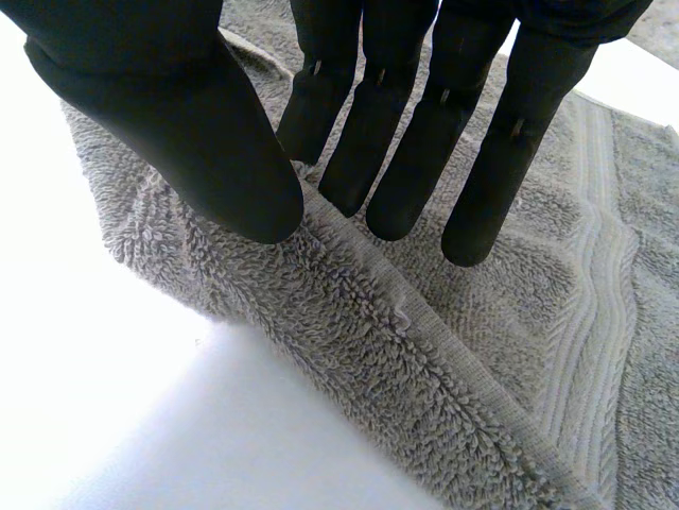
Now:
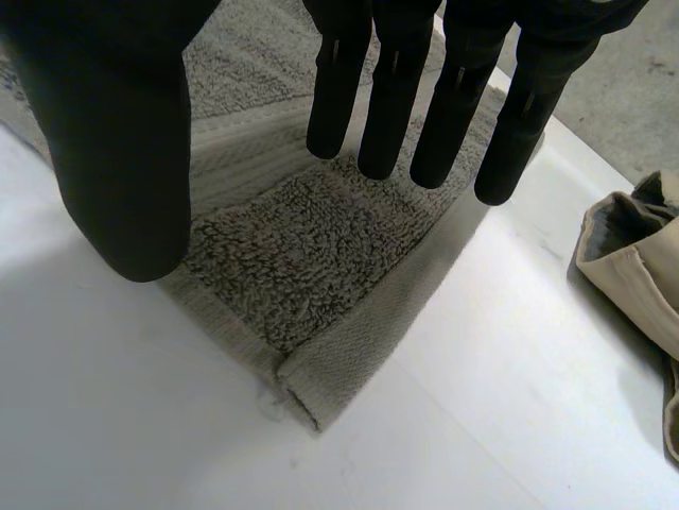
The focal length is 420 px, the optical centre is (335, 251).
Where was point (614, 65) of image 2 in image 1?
out of view
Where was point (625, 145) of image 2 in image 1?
out of view
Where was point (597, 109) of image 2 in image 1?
out of view
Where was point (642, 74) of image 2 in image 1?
out of view
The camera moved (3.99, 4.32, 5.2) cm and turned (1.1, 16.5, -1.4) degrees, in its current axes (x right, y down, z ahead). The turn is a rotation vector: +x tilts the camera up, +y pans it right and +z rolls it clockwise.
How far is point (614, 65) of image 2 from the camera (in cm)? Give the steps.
Match in image 1: out of view, so can't triangulate
Depth ≈ 49.7 cm
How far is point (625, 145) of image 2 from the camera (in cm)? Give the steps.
Match in image 1: out of view, so can't triangulate
Depth ≈ 52.3 cm
